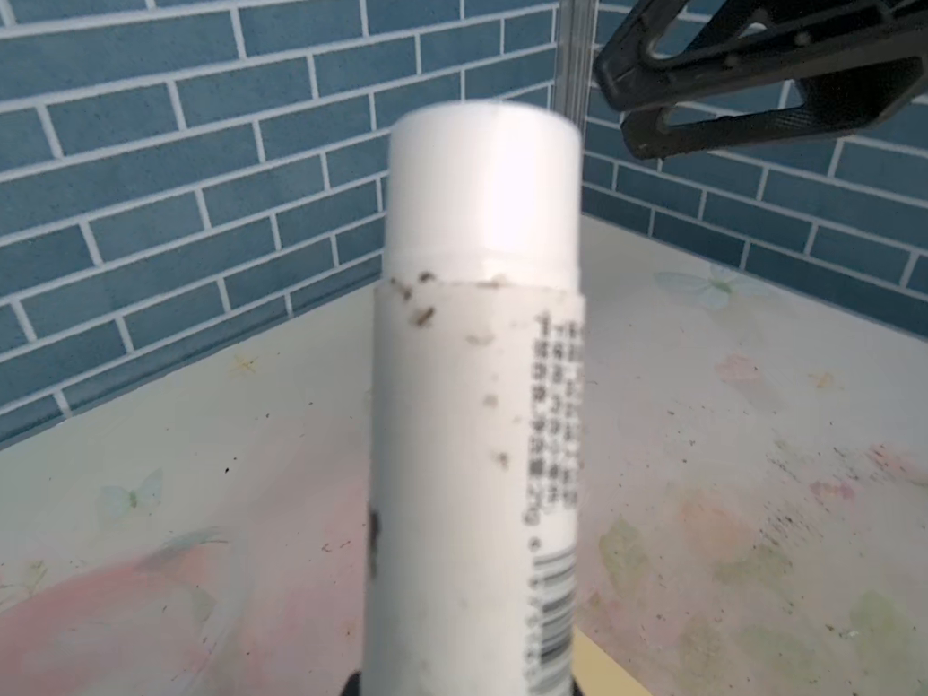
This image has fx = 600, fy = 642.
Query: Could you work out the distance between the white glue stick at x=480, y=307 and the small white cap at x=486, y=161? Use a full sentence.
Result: The actual distance between the white glue stick at x=480, y=307 and the small white cap at x=486, y=161 is close to 1.5 cm.
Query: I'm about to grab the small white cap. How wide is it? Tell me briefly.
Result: For the small white cap, the width is 2.2 cm.
